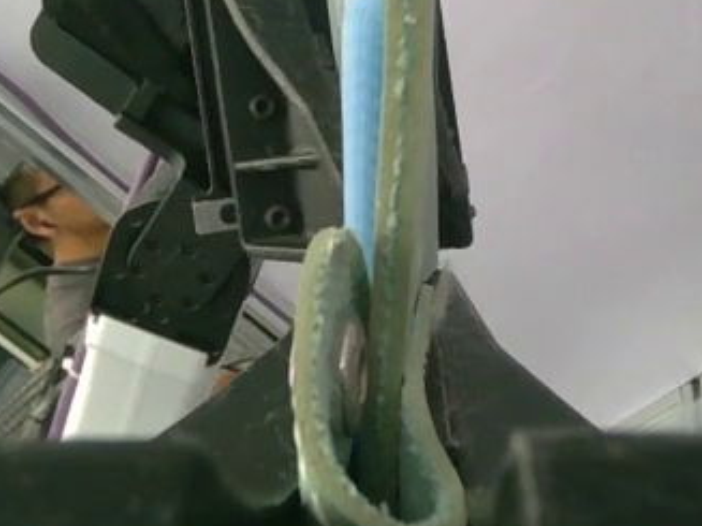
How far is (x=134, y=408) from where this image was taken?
39.8cm

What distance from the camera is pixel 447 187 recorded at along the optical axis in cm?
18.9

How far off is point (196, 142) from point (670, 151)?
42.2 centimetres

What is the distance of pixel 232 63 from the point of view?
0.796ft

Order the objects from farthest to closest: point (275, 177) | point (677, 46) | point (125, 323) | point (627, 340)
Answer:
1. point (627, 340)
2. point (677, 46)
3. point (125, 323)
4. point (275, 177)

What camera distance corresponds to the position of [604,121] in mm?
651

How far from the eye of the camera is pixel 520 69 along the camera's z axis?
64.3 cm

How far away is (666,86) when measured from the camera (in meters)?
0.626

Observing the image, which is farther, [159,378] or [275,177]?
[159,378]

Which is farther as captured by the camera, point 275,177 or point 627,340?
point 627,340

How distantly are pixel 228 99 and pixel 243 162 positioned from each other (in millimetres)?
18

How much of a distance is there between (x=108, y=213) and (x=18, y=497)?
0.750m

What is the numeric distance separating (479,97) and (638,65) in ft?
0.374

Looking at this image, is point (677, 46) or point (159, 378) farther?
point (677, 46)

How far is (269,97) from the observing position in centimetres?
24.0

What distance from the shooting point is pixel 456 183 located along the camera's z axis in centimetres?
19.0

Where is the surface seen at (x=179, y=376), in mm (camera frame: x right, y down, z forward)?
(-70, 46, 392)

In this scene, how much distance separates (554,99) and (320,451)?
1.993ft

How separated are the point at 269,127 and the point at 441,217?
7.0 centimetres

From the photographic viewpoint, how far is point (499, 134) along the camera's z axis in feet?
2.218

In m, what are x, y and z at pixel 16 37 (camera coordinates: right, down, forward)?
(-0.256, -0.174, 0.716)

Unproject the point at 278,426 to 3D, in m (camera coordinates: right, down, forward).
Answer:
(-0.006, 0.015, 0.087)

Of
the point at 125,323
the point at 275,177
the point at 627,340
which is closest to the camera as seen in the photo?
the point at 275,177
